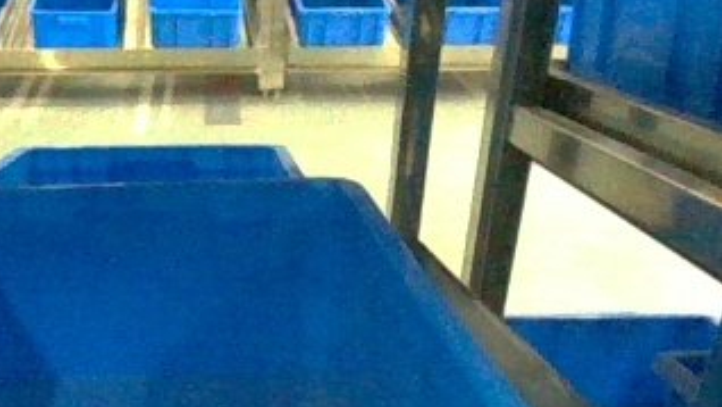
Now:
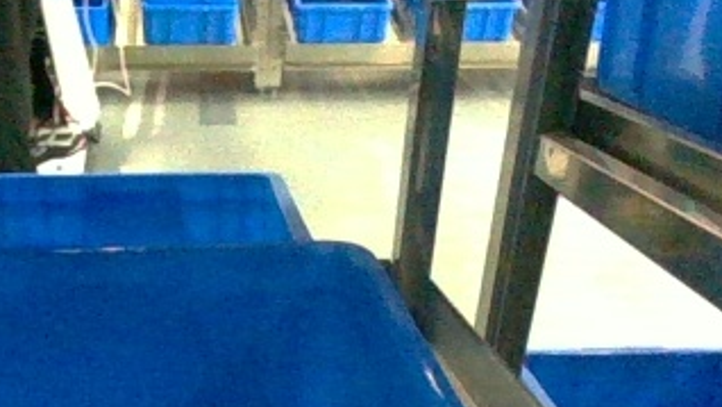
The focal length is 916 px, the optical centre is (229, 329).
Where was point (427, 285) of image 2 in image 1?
[416, 242]
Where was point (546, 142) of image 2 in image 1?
[520, 112]
